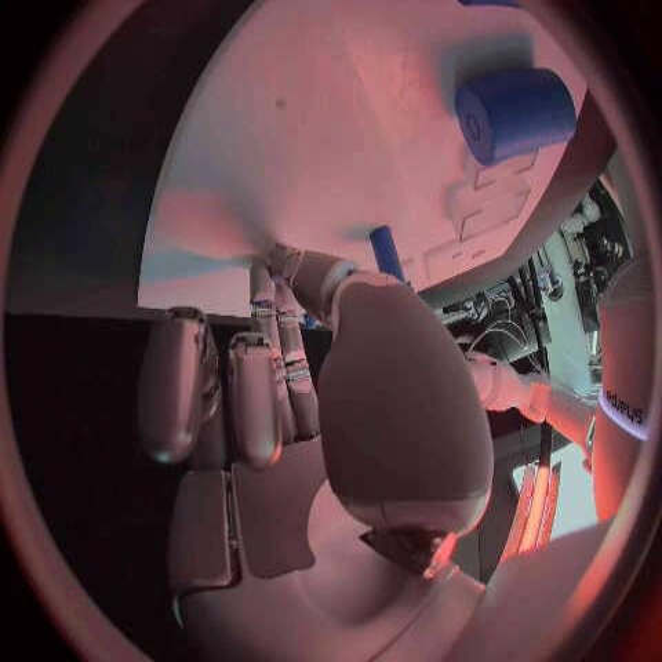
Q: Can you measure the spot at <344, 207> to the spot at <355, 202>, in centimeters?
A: Approximately 0.8 cm
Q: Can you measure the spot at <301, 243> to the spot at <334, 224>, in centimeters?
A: Approximately 2.8 cm
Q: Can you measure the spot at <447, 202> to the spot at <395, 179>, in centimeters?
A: Approximately 6.1 cm
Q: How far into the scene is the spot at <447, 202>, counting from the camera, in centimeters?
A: Approximately 11.8 cm
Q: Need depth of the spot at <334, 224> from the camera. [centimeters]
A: Approximately 12.4 cm
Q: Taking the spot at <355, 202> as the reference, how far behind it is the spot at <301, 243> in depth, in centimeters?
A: Approximately 2.5 cm
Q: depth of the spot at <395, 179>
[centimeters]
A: Approximately 9.6 cm
